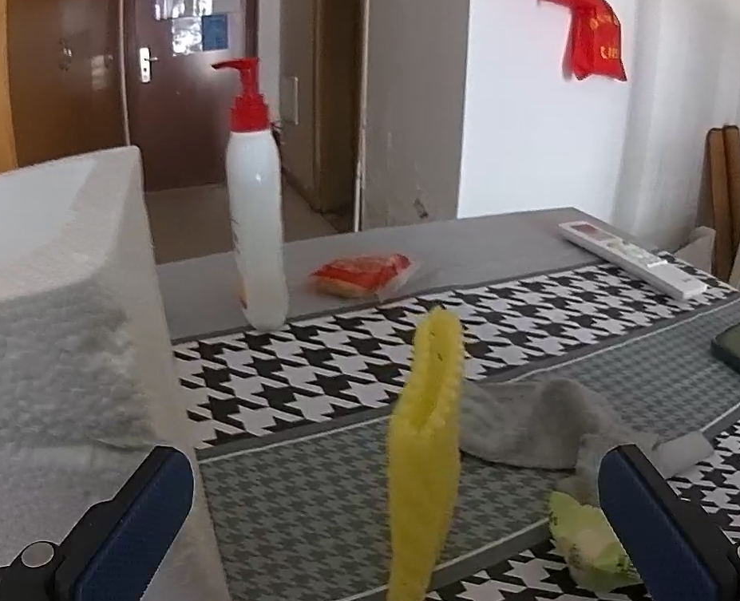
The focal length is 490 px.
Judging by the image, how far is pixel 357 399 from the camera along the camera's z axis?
30.0cm

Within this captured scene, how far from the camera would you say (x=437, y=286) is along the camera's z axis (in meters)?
0.438

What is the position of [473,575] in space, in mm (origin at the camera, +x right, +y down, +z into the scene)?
(44, 121, 189)

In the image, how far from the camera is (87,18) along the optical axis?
1.797 meters

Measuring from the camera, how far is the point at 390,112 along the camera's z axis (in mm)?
1789

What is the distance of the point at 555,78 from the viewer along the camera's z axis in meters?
1.375

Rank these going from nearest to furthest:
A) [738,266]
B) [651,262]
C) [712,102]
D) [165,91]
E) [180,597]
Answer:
[180,597] < [651,262] < [738,266] < [712,102] < [165,91]

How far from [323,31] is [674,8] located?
1796mm

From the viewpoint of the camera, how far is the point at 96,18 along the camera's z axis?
2.022 meters

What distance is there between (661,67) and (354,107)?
1668 mm

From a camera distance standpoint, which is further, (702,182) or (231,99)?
(231,99)

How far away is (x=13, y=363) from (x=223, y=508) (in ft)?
0.549

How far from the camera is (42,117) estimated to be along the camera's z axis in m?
1.253

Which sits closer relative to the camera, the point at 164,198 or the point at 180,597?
the point at 180,597

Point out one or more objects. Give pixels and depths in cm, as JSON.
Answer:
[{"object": "grey sock", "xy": [539, 425], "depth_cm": 25.6}, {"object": "yellow sponge", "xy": [425, 468], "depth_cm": 12.5}, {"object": "small green tissue pack", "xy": [591, 535], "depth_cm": 17.0}]

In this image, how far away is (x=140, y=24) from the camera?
2.890 meters

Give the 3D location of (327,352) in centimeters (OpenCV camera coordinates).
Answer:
(-3.0, 3.7, 34.6)

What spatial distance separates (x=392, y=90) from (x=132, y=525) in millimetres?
1881
